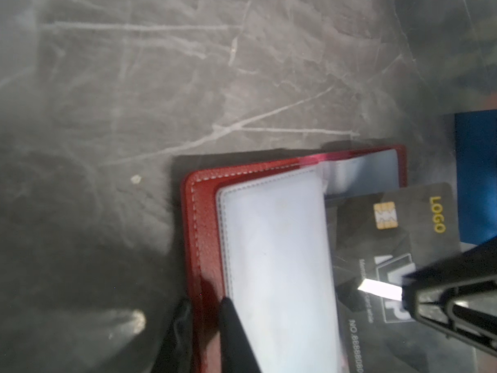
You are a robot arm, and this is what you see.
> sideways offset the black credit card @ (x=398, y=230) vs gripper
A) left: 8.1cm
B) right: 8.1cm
B
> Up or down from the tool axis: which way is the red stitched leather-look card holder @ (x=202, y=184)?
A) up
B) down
A
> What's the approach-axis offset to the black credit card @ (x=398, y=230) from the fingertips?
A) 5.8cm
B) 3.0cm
B
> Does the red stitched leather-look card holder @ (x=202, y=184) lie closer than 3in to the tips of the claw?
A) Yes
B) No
A
